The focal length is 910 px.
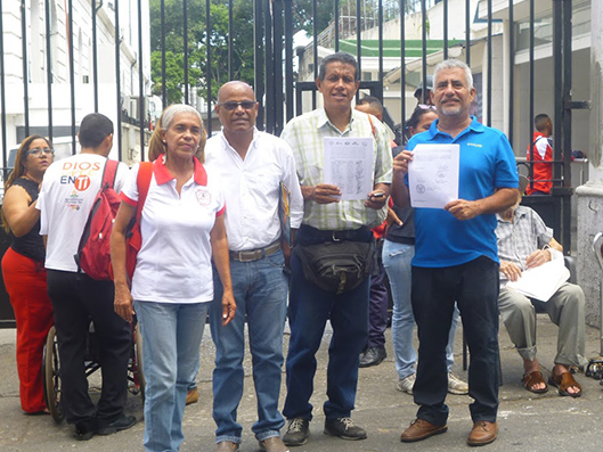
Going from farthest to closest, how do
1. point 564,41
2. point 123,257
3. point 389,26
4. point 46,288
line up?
point 389,26 > point 564,41 > point 46,288 > point 123,257

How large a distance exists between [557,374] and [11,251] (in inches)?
136

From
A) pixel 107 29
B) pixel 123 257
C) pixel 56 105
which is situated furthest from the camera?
pixel 107 29

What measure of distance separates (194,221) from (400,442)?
5.40ft

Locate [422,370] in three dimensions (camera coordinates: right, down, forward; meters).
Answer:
(0.64, 0.77, 4.82)

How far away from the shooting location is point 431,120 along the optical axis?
19.1 ft

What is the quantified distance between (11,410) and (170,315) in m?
2.01

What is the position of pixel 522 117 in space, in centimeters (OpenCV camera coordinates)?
(466, -228, 1921)

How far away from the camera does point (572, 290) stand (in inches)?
224

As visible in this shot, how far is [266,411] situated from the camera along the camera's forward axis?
14.9ft

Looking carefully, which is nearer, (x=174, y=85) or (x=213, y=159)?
(x=213, y=159)

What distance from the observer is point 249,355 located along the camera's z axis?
6739 millimetres

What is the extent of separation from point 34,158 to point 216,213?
1757 mm

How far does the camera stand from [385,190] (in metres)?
4.73

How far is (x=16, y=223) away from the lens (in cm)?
540

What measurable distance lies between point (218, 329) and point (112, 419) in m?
1.06

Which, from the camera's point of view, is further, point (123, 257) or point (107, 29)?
point (107, 29)

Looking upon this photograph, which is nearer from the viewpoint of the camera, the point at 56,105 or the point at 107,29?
the point at 56,105

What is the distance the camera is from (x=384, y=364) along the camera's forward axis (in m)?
6.43

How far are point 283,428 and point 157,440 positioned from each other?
96 centimetres

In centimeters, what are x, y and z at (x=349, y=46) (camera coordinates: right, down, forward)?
(76, -288, 1452)

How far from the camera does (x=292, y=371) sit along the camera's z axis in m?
4.75

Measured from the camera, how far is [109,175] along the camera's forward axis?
16.5 feet
